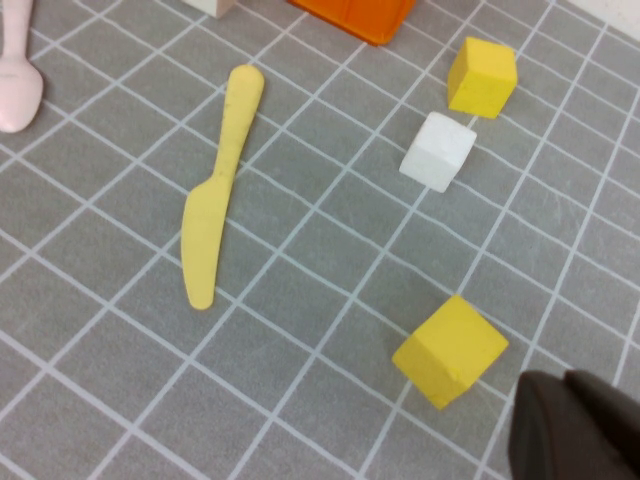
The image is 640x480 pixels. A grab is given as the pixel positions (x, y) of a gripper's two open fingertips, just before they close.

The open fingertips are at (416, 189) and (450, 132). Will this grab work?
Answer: Yes

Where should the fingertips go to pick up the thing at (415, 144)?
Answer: [[395, 139], [472, 179]]

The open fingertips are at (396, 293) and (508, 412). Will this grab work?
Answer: Yes

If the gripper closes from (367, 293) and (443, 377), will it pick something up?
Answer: No

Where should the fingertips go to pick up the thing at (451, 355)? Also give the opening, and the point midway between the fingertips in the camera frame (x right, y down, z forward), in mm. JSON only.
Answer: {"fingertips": [[415, 436], [467, 297]], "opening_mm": 85, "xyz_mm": [63, 54, 307]}

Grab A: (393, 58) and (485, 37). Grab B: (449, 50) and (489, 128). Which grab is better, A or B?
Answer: B

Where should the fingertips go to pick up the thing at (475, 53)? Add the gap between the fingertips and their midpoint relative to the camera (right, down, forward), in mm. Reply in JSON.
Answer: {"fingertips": [[435, 78], [513, 97]], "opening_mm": 57, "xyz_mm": [110, -116, 426]}

